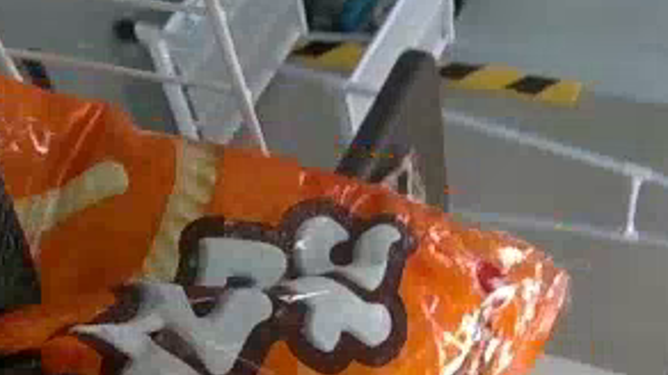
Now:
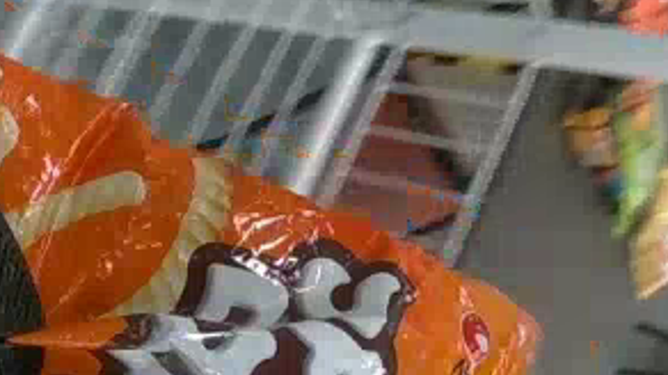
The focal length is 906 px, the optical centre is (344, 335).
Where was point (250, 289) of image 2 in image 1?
moved
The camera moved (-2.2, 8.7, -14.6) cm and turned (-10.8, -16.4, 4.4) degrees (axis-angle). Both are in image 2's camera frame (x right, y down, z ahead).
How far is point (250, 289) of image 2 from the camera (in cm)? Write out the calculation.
Match in image 1: it moved, so can't triangulate
Depth ≈ 18.0 cm
